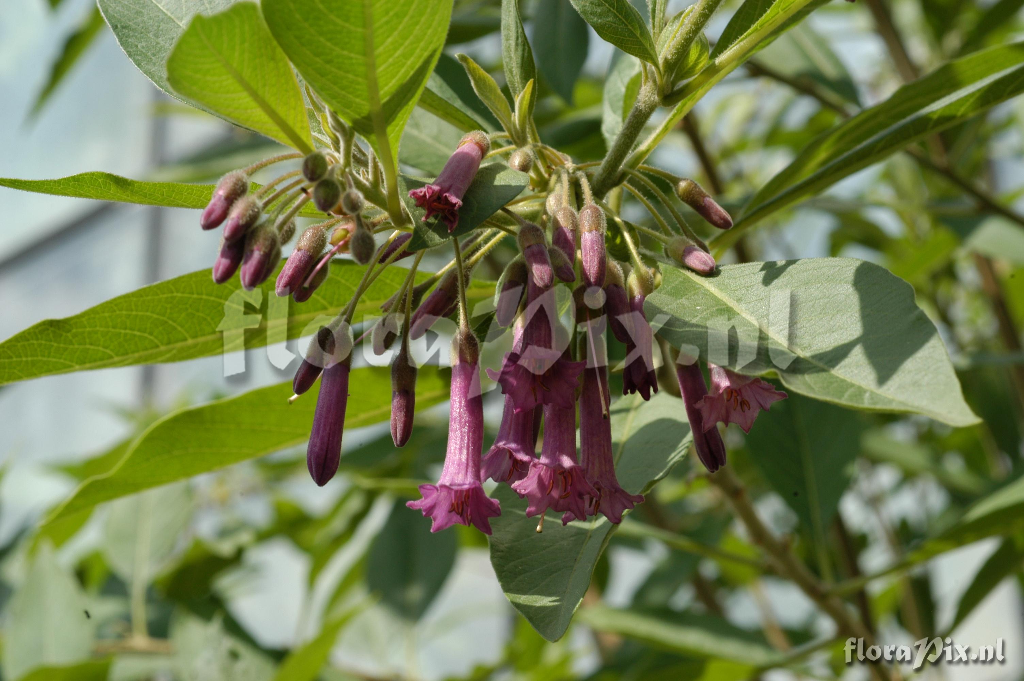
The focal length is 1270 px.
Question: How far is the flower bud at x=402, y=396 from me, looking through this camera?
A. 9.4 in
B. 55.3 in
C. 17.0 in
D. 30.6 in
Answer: A.

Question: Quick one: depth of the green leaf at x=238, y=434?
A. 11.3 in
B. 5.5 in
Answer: A.

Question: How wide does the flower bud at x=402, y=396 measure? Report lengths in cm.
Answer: 0.4 cm

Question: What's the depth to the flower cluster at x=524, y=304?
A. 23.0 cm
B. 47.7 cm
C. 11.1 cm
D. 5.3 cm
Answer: A.

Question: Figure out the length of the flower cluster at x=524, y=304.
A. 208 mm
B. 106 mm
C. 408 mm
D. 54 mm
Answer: B.

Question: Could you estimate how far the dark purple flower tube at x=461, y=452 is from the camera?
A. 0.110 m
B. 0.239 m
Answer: B.

